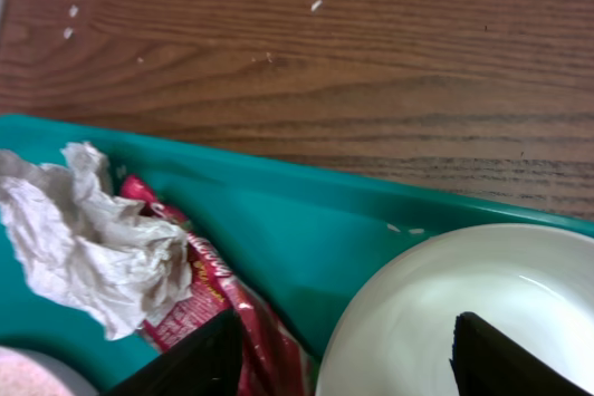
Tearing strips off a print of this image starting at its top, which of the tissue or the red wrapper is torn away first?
the tissue
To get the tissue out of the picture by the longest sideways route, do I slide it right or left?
right
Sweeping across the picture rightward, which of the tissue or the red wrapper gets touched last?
the red wrapper
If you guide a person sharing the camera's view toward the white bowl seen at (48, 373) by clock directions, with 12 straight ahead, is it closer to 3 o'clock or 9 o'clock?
9 o'clock
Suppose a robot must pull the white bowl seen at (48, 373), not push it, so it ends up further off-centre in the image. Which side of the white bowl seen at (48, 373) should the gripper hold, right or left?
left
